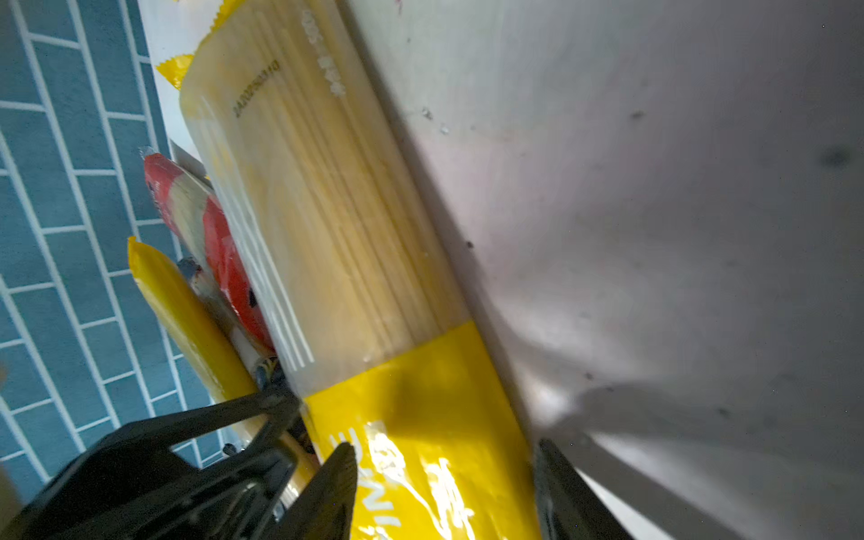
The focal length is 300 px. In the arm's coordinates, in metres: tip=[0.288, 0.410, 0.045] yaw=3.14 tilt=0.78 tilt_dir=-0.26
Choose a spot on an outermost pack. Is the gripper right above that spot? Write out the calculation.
Outermost pack: pixel (421, 421)
Where the gripper would land: (436, 457)
Error right in the picture ≈ -0.007 m
Error up in the picture ≈ 0.009 m
Picture right, in the arm's axes = (cos(yaw), sin(yaw)) = (cos(3.14), sin(3.14)) = (-1.000, 0.002)
Picture up, in the arm's axes = (-sin(yaw), cos(yaw)) = (-0.002, -1.000)
Move = error right * picture right + error up * picture up = -0.007 * (-1.000, 0.002) + 0.009 * (-0.002, -1.000) = (0.007, -0.009) m
Goal = tip + move = (0.288, 0.410) + (0.007, -0.009) = (0.295, 0.401) m
Length of the move = sqrt(0.007^2 + (-0.009)^2) = 0.011 m
Lined up (within 0.02 m)? 0.011 < 0.02, so yes
